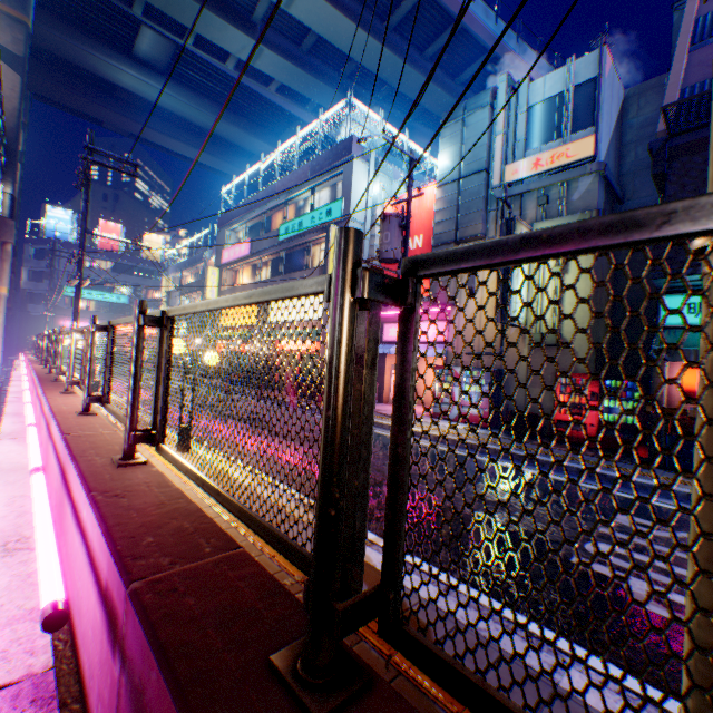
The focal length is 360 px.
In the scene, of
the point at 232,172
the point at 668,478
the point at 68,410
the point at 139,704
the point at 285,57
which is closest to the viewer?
the point at 139,704

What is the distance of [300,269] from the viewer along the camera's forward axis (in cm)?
2086

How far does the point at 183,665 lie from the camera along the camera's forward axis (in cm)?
104

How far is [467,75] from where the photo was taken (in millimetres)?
27141

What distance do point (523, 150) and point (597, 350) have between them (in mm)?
7489

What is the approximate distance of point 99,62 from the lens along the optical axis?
28.3 metres

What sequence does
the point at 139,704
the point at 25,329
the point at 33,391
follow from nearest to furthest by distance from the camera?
the point at 139,704, the point at 33,391, the point at 25,329

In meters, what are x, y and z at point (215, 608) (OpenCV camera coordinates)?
(-0.51, 0.91, 1.28)

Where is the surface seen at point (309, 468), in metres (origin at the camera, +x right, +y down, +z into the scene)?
(-0.94, 2.21, 7.05)

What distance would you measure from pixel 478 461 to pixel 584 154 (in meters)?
10.2

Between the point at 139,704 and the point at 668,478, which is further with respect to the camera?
the point at 668,478

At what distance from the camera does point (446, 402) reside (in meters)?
13.6

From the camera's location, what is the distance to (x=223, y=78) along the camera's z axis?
31.3 meters

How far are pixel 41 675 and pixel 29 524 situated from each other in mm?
2054

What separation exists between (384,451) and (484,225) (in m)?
9.67

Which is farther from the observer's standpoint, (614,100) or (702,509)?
(614,100)

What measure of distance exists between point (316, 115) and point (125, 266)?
3871cm

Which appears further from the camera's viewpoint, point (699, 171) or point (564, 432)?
point (699, 171)

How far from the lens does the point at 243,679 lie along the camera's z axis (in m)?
1.01

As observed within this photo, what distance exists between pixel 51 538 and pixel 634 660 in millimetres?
4183

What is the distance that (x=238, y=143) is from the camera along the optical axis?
3769 centimetres

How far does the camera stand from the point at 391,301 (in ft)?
3.52

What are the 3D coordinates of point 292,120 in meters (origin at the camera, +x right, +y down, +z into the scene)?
(-6.50, -23.90, 36.16)
